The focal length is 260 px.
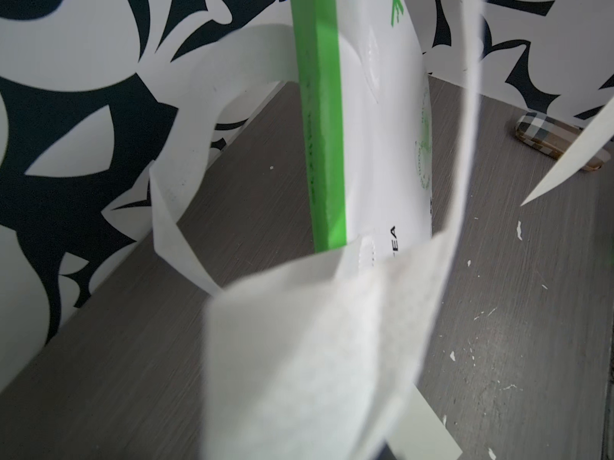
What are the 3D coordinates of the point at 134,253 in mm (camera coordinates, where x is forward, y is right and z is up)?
(457, -281, -35)

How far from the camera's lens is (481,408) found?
321 millimetres

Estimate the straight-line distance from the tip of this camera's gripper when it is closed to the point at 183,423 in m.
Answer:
0.354

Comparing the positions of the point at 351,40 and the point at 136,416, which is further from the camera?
the point at 136,416

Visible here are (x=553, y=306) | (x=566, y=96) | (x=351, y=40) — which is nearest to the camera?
(x=351, y=40)

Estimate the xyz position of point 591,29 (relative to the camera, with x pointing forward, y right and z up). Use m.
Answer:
(0.407, 0.518, 0.343)

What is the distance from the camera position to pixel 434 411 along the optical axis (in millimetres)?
326

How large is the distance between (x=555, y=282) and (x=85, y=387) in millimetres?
691

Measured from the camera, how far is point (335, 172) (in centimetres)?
7.7

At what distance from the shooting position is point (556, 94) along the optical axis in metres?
0.502

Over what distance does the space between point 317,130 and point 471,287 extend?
0.410 meters

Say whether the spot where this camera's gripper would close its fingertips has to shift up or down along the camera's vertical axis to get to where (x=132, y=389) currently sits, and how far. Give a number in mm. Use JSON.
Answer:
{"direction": "down", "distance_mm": 150}

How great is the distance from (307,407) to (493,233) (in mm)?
458

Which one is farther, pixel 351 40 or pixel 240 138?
pixel 240 138

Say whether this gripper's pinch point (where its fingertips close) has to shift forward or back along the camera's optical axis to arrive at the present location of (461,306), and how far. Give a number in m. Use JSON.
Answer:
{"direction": "forward", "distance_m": 0.274}

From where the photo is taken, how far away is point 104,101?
35.6cm

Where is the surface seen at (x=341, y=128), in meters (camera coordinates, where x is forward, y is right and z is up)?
(0.077, 0.011, 0.029)

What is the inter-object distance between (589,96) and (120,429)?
3.171ft

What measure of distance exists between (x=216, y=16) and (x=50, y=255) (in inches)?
16.16

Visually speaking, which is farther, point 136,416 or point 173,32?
point 173,32

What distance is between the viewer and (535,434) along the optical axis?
0.305 m

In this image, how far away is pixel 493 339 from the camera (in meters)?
0.350

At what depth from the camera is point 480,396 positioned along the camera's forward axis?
32.6 centimetres

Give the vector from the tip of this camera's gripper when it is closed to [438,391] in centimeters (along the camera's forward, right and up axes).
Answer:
(23.7, 16.6, -15.4)

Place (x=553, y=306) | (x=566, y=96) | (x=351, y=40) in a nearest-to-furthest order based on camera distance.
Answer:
(x=351, y=40)
(x=553, y=306)
(x=566, y=96)

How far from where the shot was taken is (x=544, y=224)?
1.332 ft

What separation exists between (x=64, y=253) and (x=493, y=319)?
2.012 feet
